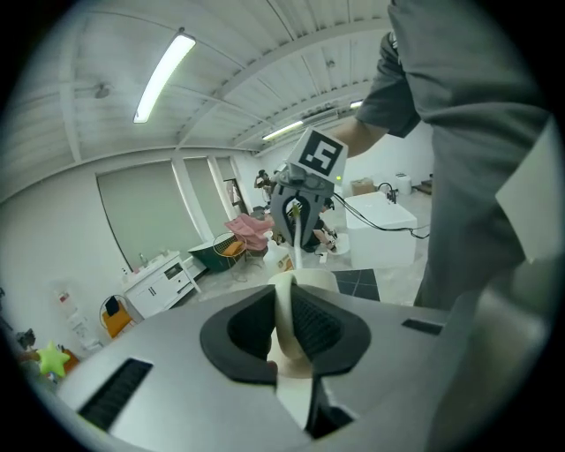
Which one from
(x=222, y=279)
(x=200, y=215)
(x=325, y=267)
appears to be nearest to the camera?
(x=325, y=267)

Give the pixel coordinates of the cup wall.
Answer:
[286,322]

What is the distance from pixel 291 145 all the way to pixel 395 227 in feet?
14.207

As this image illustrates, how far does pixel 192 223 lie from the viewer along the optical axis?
2628 mm

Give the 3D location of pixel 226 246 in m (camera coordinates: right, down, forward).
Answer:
(-0.949, 0.460, 2.234)

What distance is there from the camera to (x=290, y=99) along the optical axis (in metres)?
2.200

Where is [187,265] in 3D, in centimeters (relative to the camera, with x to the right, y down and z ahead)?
(-181.5, 87.6, 222.8)

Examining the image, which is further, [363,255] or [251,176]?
[251,176]

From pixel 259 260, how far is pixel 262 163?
3988mm

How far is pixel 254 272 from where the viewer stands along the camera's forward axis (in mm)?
2120

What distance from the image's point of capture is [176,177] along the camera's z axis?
7.743 ft

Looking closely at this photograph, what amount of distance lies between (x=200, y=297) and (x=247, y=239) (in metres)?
1.270

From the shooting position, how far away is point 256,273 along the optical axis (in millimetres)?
2093

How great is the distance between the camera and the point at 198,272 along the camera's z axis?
93.66 inches

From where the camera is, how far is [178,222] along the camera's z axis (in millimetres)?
2347

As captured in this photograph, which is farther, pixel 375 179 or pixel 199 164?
pixel 375 179

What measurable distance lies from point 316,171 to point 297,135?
15.095 ft

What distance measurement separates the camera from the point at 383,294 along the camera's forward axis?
3.363 feet
